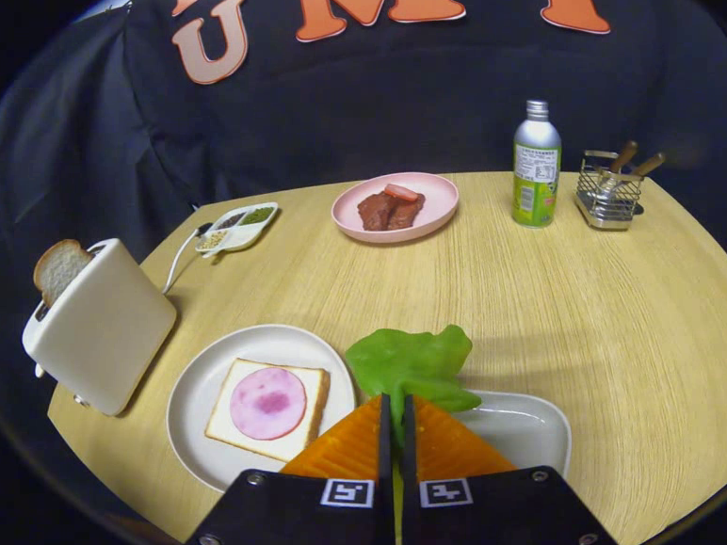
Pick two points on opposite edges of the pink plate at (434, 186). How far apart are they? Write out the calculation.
Actual size ≈ 21.1 cm
Edges: (334, 219), (458, 196)
Apparent size = √((458 − 334)² + (219 − 196)²) = 126 px
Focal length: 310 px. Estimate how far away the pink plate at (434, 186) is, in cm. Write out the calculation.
Depth = focal length × actual size / apparent size = 310 × 21.1 / 126 = 51.9 cm
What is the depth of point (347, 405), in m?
0.23
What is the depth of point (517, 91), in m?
0.50
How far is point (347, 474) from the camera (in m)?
0.08
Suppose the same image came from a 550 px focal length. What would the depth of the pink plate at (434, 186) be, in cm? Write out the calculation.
Depth = focal length × actual size / apparent size = 550 × 21.1 / 126 = 92.1 cm
